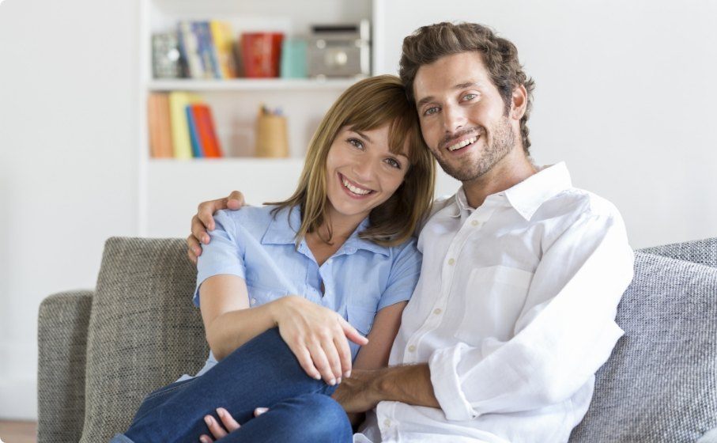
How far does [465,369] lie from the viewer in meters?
1.31

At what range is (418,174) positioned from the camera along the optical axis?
177 centimetres

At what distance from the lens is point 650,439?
4.00ft

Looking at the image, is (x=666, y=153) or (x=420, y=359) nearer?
(x=420, y=359)

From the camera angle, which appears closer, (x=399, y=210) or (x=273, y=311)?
(x=273, y=311)

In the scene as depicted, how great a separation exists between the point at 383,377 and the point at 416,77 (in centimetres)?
68

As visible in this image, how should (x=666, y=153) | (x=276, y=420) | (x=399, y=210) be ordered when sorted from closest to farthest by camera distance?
(x=276, y=420) < (x=399, y=210) < (x=666, y=153)

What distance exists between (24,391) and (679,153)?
3.02 meters

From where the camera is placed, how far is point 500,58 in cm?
171

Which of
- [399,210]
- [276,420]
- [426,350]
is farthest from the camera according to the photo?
[399,210]

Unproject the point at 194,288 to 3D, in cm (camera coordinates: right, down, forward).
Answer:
(-38, 16, 176)

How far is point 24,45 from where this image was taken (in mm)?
3465

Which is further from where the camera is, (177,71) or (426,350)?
(177,71)

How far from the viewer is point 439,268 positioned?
1.57 m

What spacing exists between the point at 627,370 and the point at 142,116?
2576 millimetres

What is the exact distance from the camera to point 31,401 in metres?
3.43

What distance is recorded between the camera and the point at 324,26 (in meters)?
3.36

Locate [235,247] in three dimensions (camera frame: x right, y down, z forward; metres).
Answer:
(-0.26, 0.05, 1.59)

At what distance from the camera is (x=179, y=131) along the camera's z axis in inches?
133

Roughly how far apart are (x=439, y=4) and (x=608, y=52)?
72 centimetres

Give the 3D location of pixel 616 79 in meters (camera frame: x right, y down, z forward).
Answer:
(1.06, -0.58, 3.10)

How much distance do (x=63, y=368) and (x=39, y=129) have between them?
193 centimetres

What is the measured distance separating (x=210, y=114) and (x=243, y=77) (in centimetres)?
24
